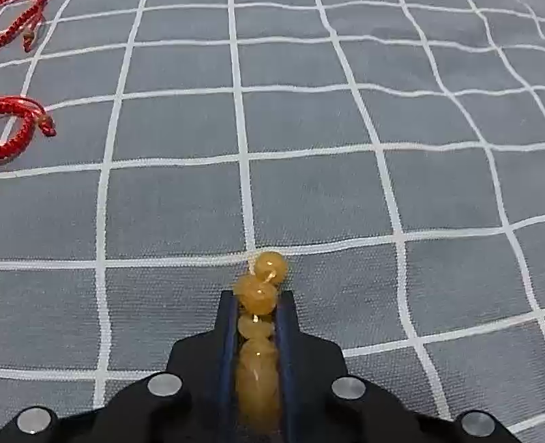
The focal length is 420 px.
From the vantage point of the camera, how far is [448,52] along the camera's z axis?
190 millimetres

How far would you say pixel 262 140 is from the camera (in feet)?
0.496

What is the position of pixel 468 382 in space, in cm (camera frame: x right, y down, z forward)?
(5.8, 4.8, 10.9)

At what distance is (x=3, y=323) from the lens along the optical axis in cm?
10.8

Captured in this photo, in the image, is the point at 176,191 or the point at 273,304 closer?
the point at 273,304

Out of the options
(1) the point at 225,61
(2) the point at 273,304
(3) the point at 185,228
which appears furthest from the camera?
(1) the point at 225,61

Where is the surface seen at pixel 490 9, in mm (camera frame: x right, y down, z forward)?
(139, -131, 215)

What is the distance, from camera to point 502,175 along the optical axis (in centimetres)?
15.0

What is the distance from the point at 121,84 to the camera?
6.41 inches

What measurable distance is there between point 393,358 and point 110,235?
0.309 feet

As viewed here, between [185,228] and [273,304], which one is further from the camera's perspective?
[185,228]

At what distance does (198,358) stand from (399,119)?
122 mm

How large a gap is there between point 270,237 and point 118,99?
0.087m

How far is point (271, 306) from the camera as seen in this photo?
0.110 meters

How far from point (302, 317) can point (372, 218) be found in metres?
0.042

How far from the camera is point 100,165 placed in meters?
0.140

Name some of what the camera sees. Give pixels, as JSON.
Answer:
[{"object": "yellow bead bracelet", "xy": [259, 287]}]

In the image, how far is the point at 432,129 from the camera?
0.160 meters
